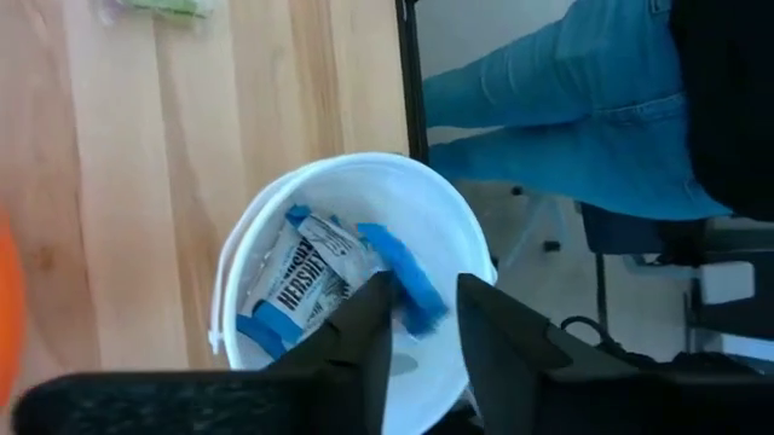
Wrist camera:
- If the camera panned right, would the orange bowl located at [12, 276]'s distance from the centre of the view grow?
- Yes.
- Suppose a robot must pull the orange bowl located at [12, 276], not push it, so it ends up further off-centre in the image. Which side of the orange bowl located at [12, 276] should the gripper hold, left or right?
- Left.
